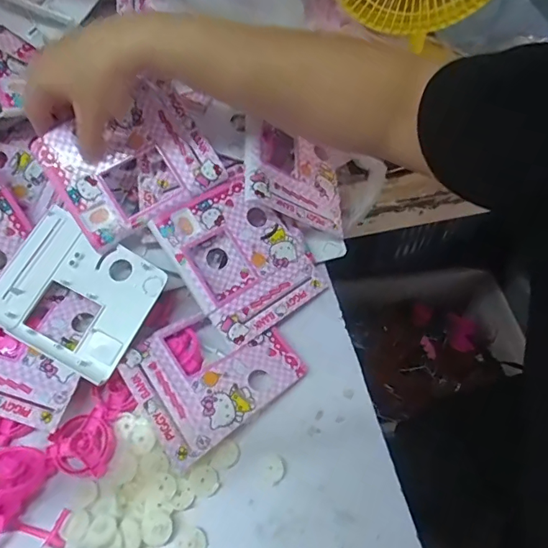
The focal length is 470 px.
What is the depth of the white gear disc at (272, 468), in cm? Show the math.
Edges: (271, 454), (271, 486)
Physical size ≈ 2.7 cm
Size in the image = 486 − 454 = 32 px
Depth = focal length × physical size ÷ size in the image = 470 × 2.7 ÷ 32 = 39.7 cm
